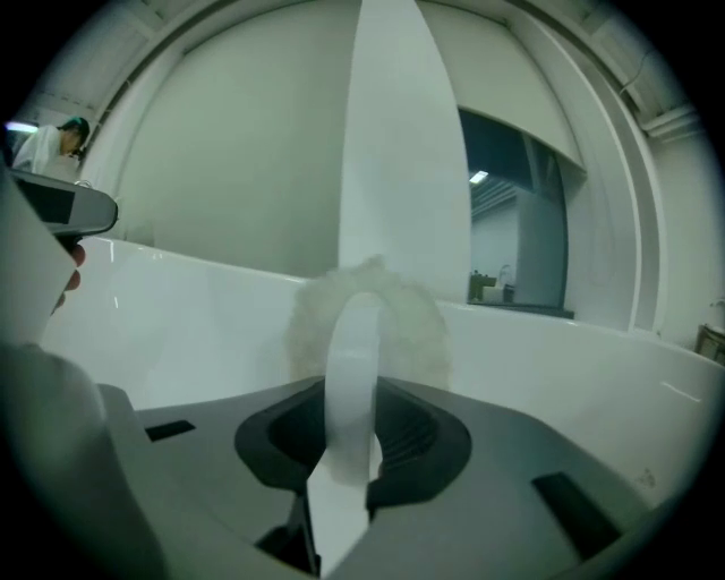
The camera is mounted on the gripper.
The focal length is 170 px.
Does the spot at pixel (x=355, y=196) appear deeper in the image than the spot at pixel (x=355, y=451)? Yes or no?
Yes.
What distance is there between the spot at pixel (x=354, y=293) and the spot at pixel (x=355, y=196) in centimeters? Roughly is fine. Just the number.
18
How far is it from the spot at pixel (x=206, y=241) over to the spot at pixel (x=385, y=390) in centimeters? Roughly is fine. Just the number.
63
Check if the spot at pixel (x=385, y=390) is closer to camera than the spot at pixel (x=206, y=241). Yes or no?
Yes.
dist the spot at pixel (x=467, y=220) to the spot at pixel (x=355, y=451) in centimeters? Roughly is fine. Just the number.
31
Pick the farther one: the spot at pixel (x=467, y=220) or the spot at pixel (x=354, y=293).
spot at pixel (x=467, y=220)
